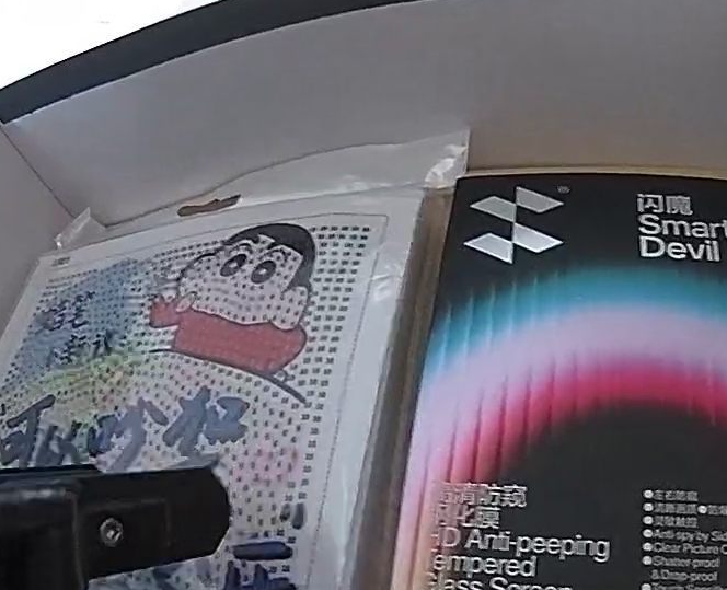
Question: How far from the camera would you say the spot at pixel 370,570 is, in mm?
Answer: 140 mm

Question: I wonder if the spot at pixel 672,492 is further away from the camera than the spot at pixel 227,165. Reply YES or NO.
Answer: NO

Question: distance from camera to the spot at pixel 322,556, in mm?
Answer: 145 mm

Question: Find out if the spot at pixel 379,32 is farther than 360 mm from the camera
Reply YES or NO.
Answer: NO

Question: Could you estimate how far the spot at pixel 489,84 is from the camera, in mm?
Answer: 205 mm

Question: distance from the spot at pixel 370,570 to the spot at pixel 489,84, in mm?
Answer: 148 mm

Question: Please determine how far apart the spot at pixel 322,556 and the spot at pixel 182,183 are. In mm, please.
Answer: 170 mm

Question: Range to the spot at pixel 182,183, in mm?
Answer: 263 mm

